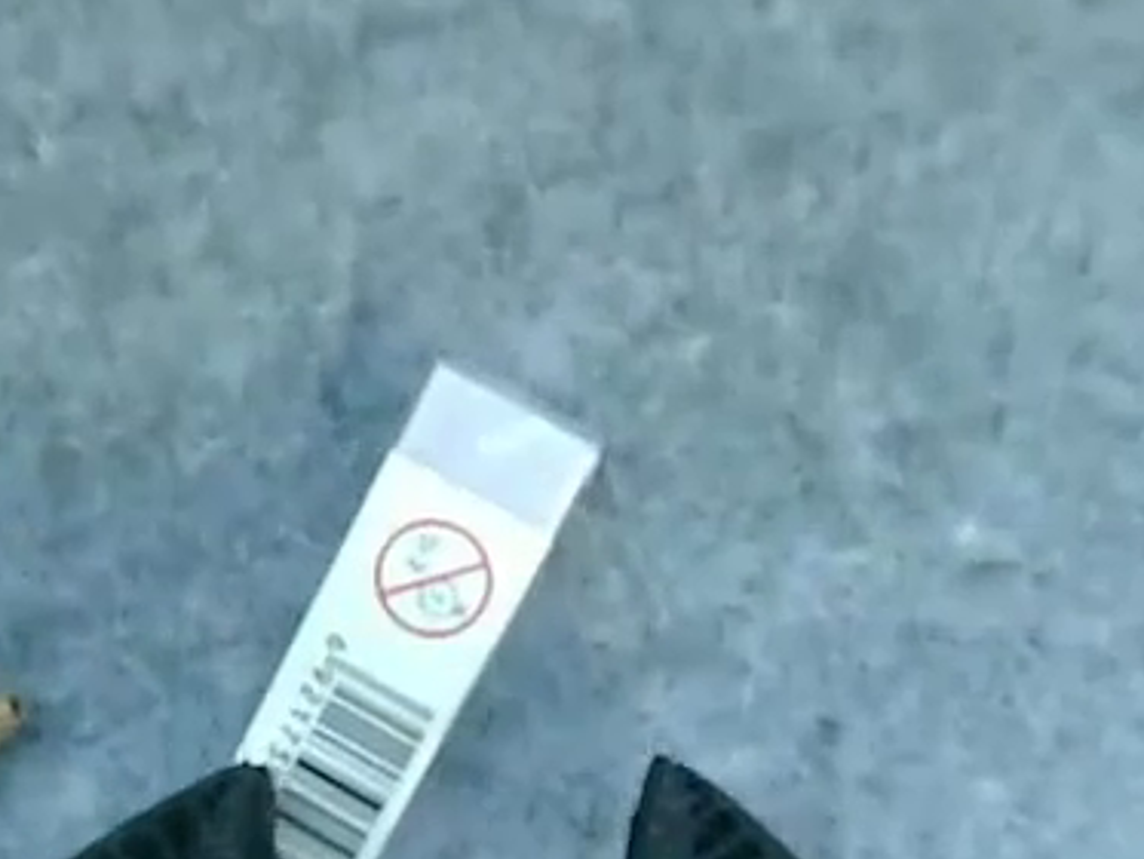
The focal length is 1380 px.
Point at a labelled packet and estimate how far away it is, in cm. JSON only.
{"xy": [415, 658], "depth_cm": 11.7}
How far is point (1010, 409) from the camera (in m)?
0.119
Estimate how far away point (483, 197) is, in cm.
12.5
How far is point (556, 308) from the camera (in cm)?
12.5
